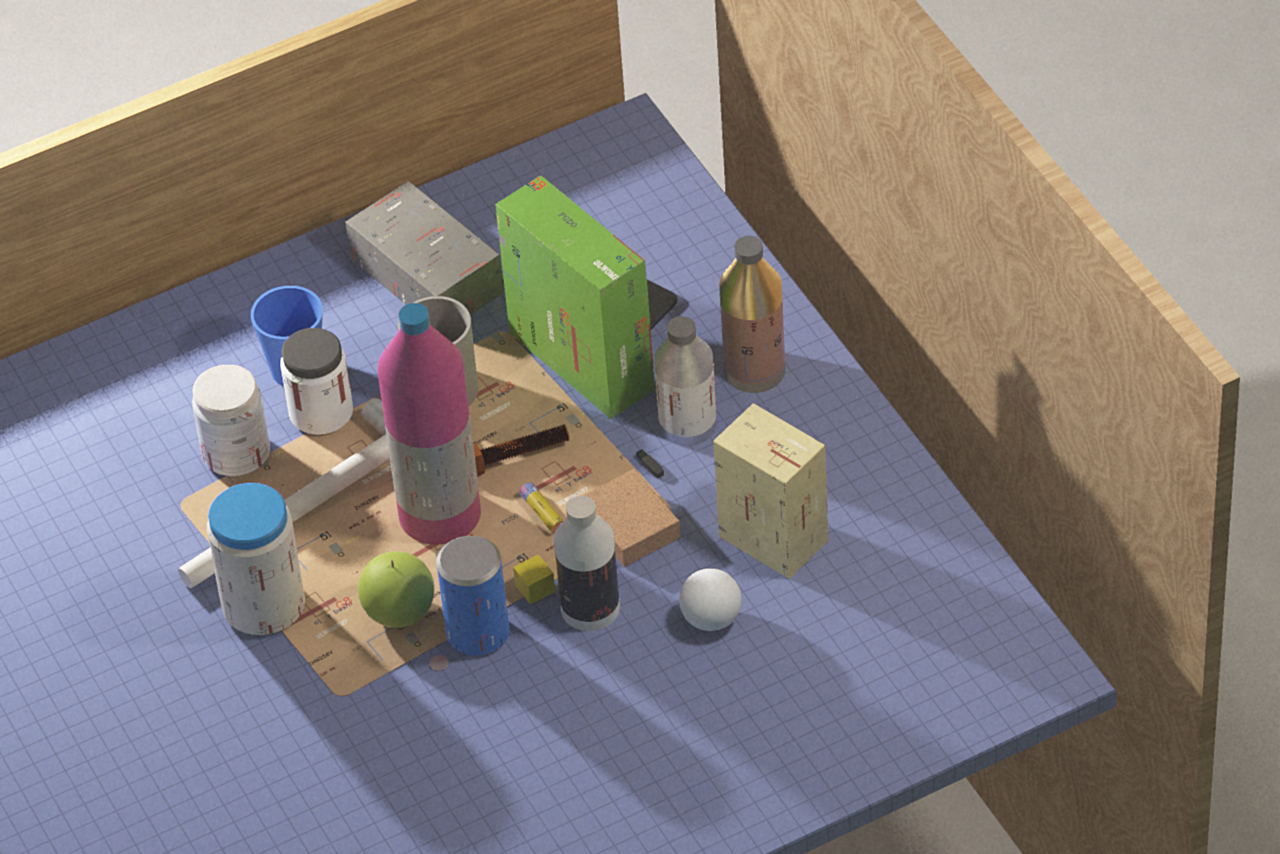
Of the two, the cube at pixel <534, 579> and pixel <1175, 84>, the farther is pixel <1175, 84>.
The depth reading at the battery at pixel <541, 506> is 4.8 metres.
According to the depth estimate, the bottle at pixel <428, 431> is 4.7 metres from the camera.
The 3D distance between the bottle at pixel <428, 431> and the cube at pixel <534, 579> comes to 0.2 metres.
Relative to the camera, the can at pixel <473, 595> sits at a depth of 4.6 metres.
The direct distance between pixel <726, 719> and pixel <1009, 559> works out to 0.4 metres.
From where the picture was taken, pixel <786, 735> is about 4.6 metres away.
